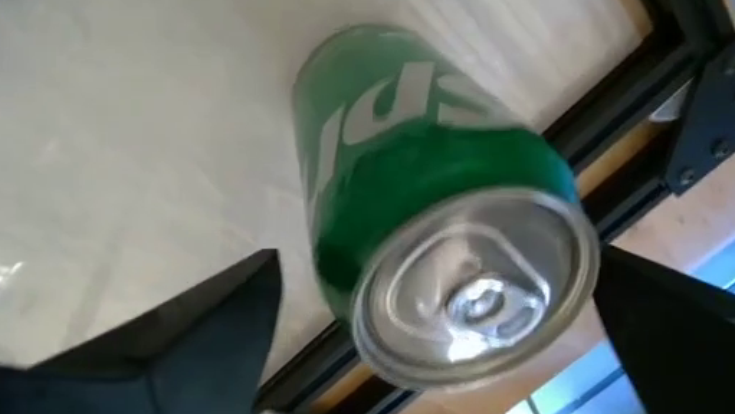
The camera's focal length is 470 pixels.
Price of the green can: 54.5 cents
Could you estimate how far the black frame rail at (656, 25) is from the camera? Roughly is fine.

8 in.

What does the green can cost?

The green can costs 54.5 cents.

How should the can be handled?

Grip gently to avoid denting it.

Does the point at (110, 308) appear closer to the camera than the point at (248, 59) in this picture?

No.

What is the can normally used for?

It is used to hold a drink.

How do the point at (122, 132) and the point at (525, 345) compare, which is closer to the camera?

The point at (525, 345).

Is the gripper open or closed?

The gripper is open.

